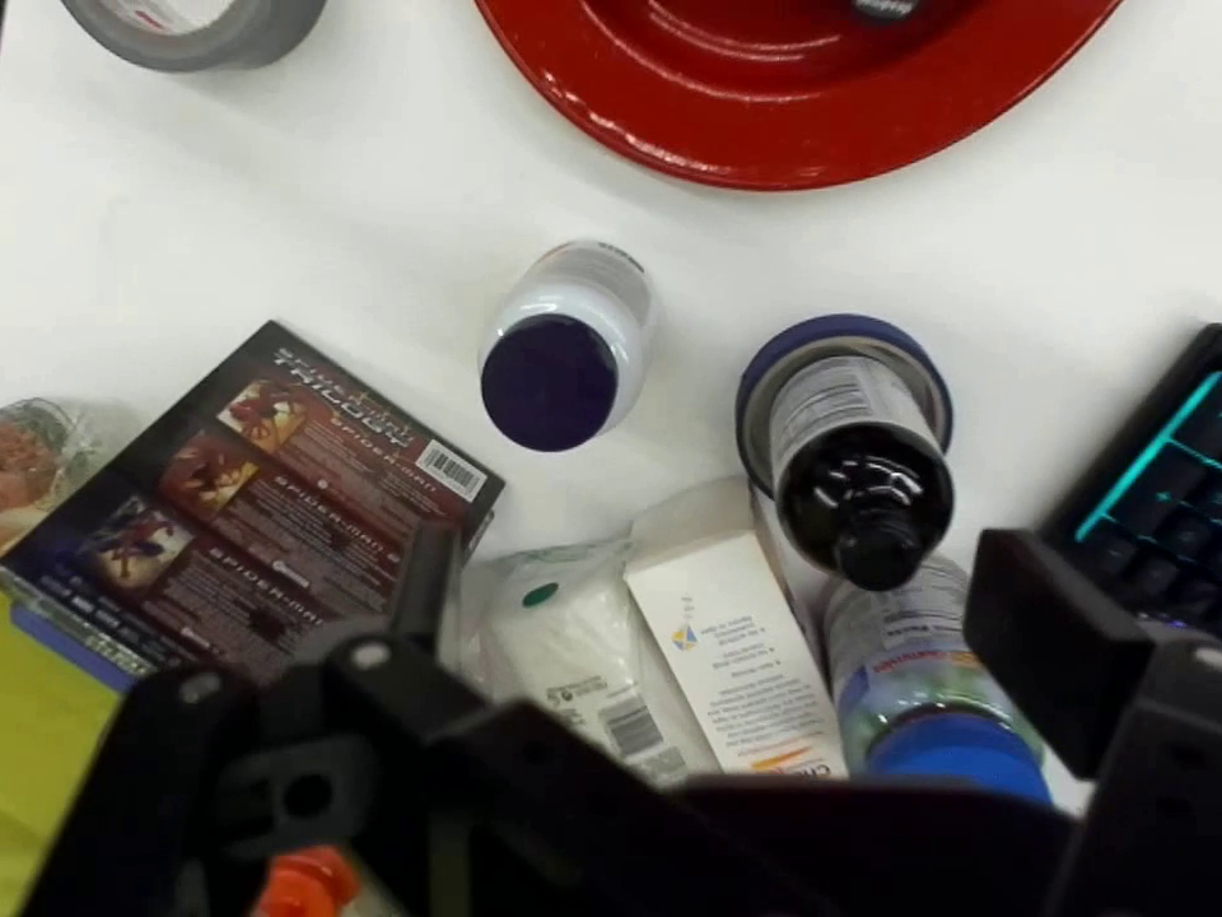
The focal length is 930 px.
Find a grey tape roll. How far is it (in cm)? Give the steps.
Position in the image: (247, 46)
Edges: (92, 36), (304, 36)
Size in pixels = 304 - 92 = 212 px
Physical size ≈ 8.6 cm
Distance = focal length × physical size / size in pixels = 930 × 8.6 / 212 = 37.7 cm
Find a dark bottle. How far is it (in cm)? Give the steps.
Position in the image: (858, 462)
Edges: (777, 510), (935, 439)
Size in pixels = √((935 - 777)² + (510 - 439)²) = 173 px
Physical size ≈ 6.2 cm
Distance = focal length × physical size / size in pixels = 930 × 6.2 / 173 = 33.3 cm
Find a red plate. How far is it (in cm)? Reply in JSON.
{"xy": [751, 93], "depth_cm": 38.2}
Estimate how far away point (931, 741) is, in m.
0.337
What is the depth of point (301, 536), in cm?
40.8
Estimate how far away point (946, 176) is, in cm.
39.2
